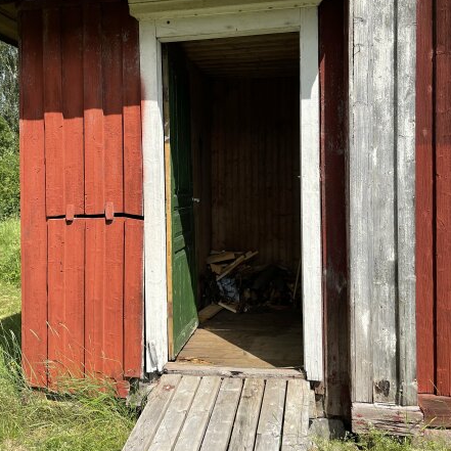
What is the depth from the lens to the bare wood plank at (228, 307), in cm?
623.4
